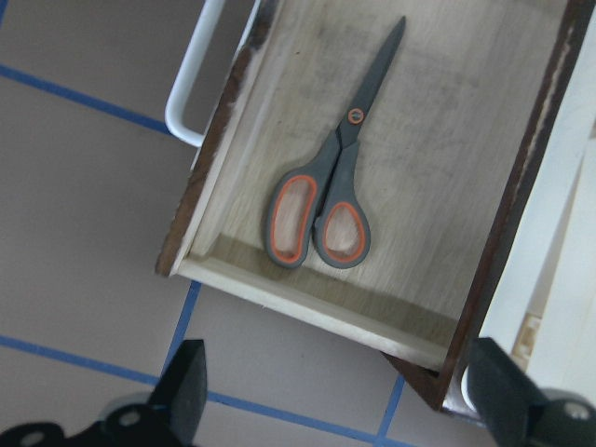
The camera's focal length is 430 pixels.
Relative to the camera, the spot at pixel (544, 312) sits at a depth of 241 millimeters.
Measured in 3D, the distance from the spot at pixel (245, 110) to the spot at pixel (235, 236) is 93 millimeters.
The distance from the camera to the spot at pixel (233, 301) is 430 millimeters.
